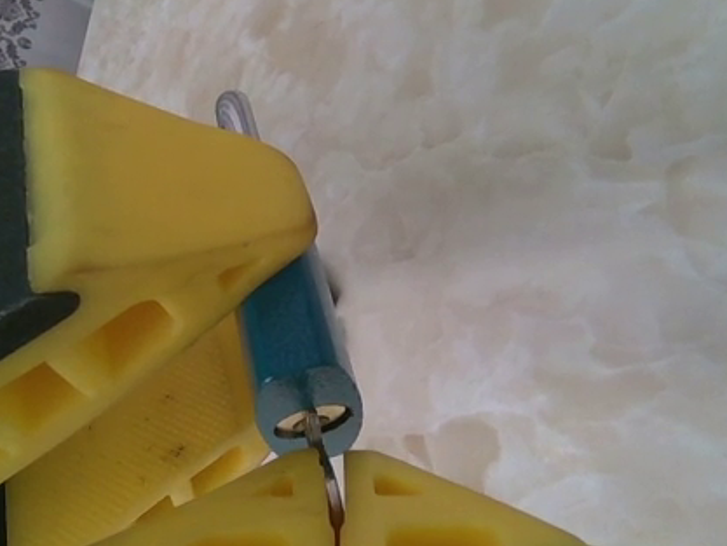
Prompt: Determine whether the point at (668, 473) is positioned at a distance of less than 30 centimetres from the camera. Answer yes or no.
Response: yes

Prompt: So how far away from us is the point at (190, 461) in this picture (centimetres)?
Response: 11.1 centimetres

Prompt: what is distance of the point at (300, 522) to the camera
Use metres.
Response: 0.072 metres

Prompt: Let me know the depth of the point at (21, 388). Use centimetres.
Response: 7.5 centimetres

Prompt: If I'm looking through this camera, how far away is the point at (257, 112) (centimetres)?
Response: 37.2 centimetres

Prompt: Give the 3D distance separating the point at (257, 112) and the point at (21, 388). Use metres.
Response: 0.315 metres

